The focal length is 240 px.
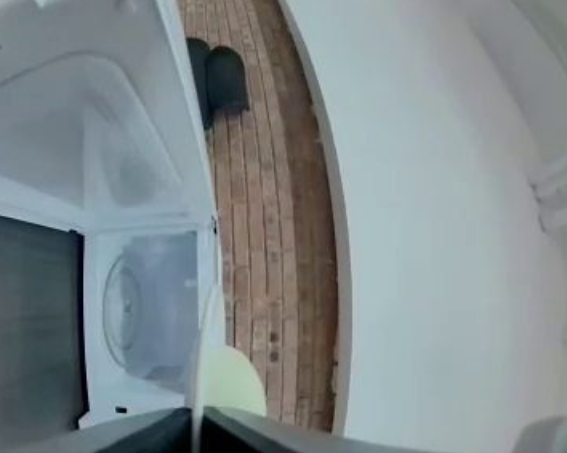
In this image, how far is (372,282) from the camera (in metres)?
0.821

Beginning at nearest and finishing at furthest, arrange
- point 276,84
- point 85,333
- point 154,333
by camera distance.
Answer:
point 85,333 → point 154,333 → point 276,84

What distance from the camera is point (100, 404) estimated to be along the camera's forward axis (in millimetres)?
247

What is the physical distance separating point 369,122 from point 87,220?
1048mm

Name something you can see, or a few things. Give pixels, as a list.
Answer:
- dish [229,383]

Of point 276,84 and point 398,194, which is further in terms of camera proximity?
point 276,84

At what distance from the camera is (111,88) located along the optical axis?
0.289ft

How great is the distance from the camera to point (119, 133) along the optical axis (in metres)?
0.122

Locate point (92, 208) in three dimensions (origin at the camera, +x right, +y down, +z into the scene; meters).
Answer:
(-0.236, -0.037, 0.250)

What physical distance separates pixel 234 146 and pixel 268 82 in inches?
16.30

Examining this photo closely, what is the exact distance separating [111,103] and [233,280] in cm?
78.9

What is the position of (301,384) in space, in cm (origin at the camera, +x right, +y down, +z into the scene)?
(10.1, 56.3, 78.6)

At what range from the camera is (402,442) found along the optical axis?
69.9 cm

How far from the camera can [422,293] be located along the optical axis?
863 millimetres

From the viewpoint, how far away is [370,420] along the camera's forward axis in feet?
2.270

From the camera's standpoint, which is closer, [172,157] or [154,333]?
[172,157]

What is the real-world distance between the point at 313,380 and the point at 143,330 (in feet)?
2.195

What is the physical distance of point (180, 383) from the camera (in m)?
0.317
